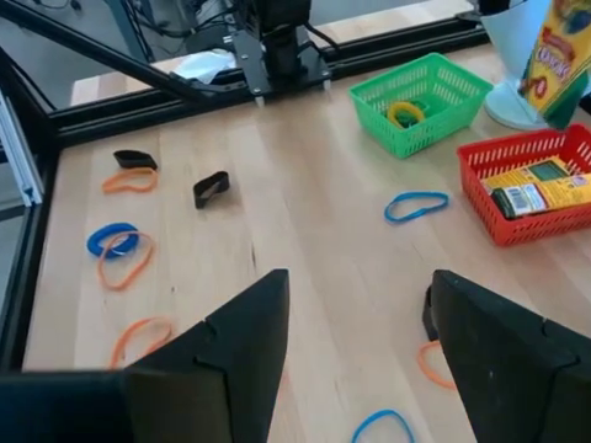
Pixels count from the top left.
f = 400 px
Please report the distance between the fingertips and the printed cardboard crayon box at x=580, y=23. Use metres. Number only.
0.281
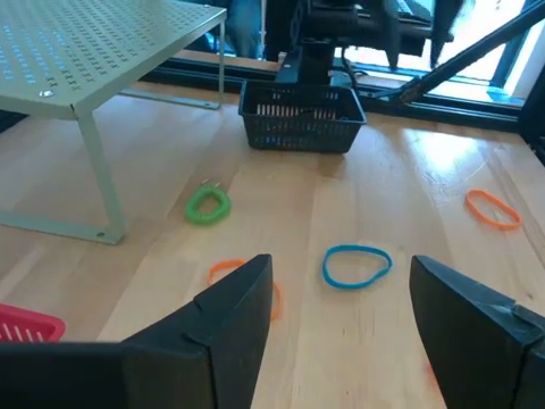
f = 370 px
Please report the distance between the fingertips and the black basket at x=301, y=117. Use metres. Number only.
0.355
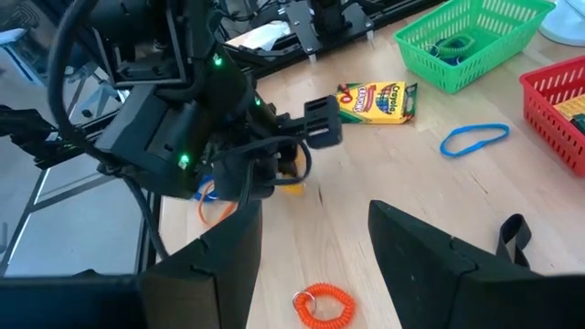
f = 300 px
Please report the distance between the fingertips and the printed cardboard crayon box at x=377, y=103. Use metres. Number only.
0.335
